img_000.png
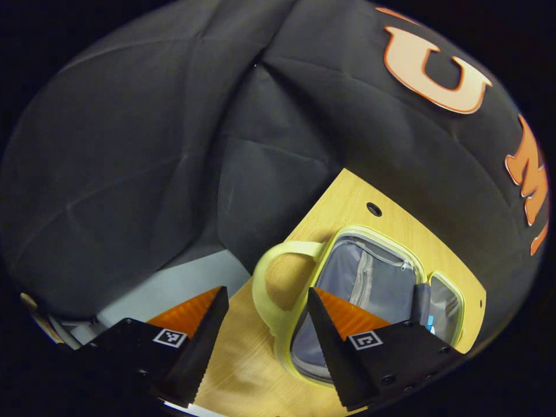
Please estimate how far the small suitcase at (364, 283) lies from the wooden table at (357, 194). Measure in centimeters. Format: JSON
{"result_cm": 34.8}
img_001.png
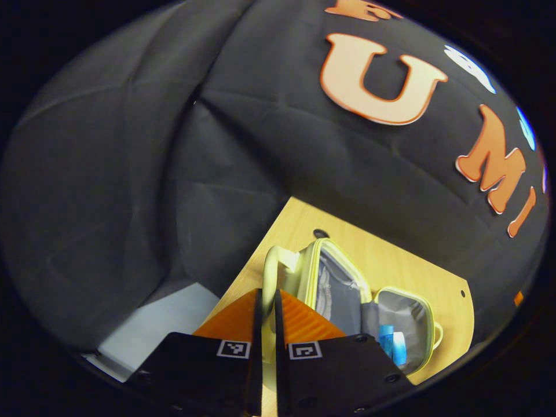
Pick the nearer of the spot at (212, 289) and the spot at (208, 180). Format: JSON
{"result": "spot at (208, 180)"}
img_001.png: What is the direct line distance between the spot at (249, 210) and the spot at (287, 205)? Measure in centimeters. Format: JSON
{"result_cm": 14.6}
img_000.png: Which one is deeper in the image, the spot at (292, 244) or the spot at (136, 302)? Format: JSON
{"result": "spot at (136, 302)"}
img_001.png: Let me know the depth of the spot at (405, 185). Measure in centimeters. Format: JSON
{"result_cm": 46.4}
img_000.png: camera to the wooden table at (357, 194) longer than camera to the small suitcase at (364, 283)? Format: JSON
{"result": true}
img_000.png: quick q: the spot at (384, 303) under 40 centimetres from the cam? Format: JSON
{"result": true}
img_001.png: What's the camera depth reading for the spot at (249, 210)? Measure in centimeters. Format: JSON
{"result_cm": 68.8}
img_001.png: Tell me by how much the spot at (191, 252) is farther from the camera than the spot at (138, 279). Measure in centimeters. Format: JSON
{"result_cm": 22.1}
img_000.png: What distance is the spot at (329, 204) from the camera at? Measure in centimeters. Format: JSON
{"result_cm": 44.4}
